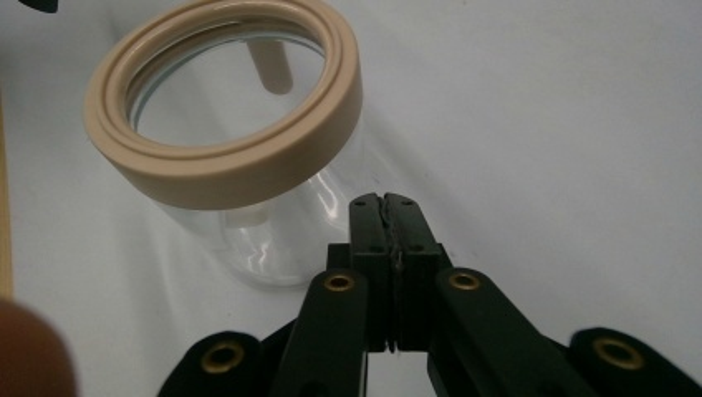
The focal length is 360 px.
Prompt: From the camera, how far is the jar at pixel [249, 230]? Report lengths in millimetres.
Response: 178 mm

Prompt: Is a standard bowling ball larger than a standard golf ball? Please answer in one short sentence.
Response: Yes, a standard bowling ball is considerably larger than a standard golf ball.

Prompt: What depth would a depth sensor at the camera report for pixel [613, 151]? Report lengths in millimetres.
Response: 189 mm

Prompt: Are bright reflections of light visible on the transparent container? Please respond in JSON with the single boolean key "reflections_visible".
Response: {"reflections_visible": true}

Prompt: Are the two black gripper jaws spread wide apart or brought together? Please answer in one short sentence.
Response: The two black gripper jaws are brought together.

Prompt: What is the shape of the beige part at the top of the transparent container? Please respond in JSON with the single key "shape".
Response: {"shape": "ring"}

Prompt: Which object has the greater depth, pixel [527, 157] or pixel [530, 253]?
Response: pixel [527, 157]

